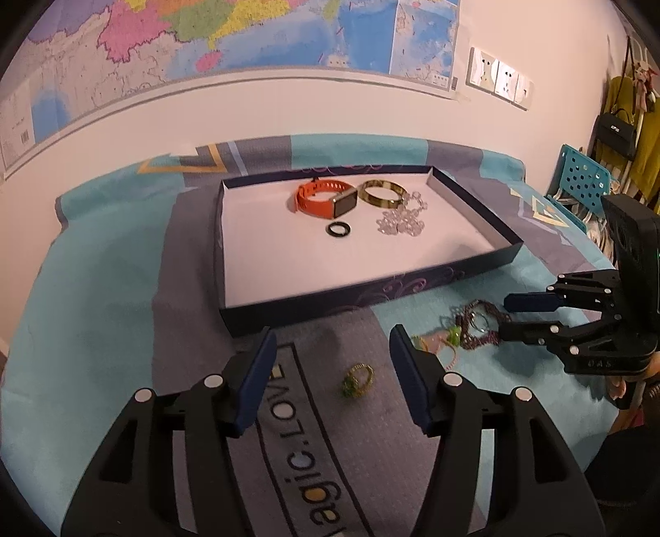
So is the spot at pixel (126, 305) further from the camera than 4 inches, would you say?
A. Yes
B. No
A

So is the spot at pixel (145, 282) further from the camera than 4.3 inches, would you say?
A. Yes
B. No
A

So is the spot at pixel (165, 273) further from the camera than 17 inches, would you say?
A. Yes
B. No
B

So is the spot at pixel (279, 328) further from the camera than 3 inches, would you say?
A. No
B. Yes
B

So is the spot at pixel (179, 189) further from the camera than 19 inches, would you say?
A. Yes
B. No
B

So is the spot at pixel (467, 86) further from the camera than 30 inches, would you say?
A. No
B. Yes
A

